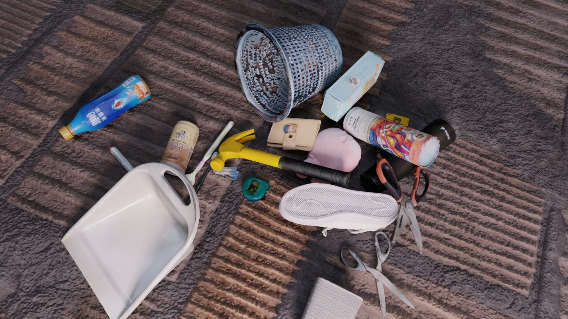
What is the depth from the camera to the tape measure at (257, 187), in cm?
89.6
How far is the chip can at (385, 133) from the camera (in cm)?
89.6
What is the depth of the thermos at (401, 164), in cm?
93.3
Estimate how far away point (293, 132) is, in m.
0.938
